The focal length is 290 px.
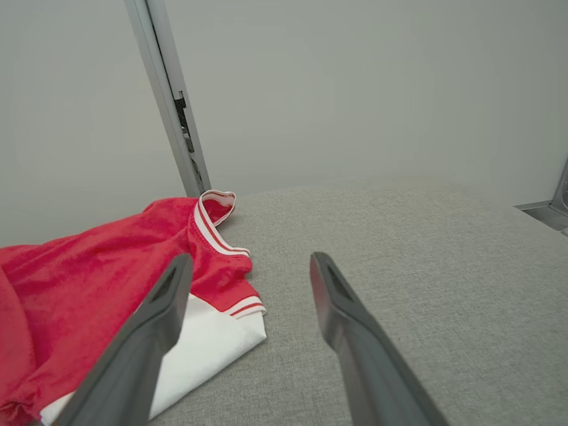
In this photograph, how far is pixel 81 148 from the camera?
612 millimetres

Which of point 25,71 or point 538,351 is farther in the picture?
point 25,71

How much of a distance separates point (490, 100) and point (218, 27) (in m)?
0.64

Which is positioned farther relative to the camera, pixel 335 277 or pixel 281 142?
pixel 281 142

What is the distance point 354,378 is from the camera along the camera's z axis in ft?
0.23

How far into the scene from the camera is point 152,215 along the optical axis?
1.039 ft

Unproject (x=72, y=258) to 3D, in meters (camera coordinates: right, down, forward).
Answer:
(-0.216, 0.047, 0.273)

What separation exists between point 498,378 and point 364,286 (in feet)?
0.33

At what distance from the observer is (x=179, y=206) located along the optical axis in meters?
0.34

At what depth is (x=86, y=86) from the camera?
1.845 feet

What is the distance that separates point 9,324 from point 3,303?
0.02 metres

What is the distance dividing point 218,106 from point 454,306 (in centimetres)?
58.3

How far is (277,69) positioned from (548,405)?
2.095 feet

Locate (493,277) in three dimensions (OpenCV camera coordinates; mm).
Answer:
(168, 52, 255)

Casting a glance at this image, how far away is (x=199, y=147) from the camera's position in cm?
67.6

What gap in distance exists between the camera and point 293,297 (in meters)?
0.24

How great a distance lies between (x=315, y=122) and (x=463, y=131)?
1.212 ft

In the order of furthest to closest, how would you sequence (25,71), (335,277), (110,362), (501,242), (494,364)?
(25,71) > (501,242) > (494,364) > (335,277) > (110,362)

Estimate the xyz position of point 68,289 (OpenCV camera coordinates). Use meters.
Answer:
(-0.205, 0.074, 0.253)

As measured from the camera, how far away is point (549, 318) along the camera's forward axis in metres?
0.22

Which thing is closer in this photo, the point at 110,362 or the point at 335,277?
the point at 110,362

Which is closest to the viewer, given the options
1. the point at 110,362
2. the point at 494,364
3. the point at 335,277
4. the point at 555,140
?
the point at 110,362

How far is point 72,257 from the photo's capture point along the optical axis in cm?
27.4
